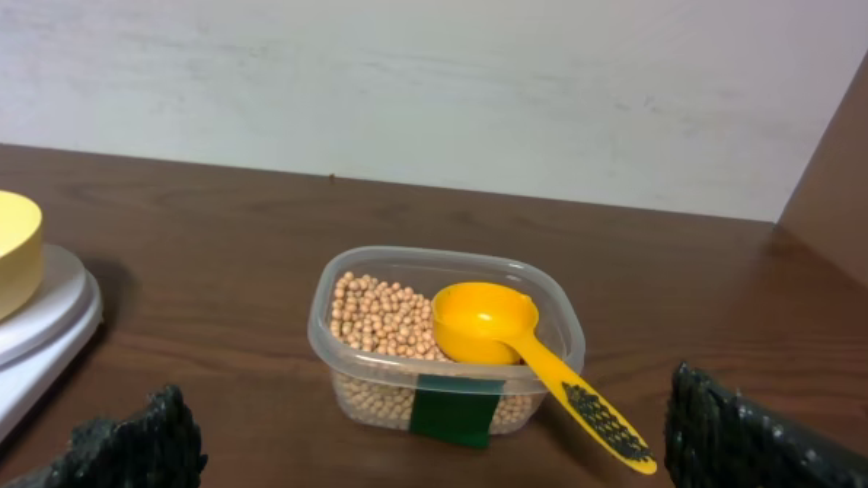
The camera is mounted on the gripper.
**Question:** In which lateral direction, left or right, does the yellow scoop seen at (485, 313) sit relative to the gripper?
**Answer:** From what I can see, right.

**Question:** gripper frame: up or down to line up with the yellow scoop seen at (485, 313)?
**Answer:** It's down in the gripper's frame.

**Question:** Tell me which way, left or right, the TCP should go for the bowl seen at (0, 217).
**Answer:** Left, no doubt.

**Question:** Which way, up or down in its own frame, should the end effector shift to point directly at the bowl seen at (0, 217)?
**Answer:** Move down.

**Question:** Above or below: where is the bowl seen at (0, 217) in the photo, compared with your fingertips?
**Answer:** The bowl seen at (0, 217) appears above the fingertips in the photo.

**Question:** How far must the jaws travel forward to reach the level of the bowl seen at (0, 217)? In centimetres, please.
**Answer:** That'd be 21.7 centimeters.

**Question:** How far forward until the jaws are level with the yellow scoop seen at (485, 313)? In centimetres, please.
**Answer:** Estimated 18.6 centimeters.

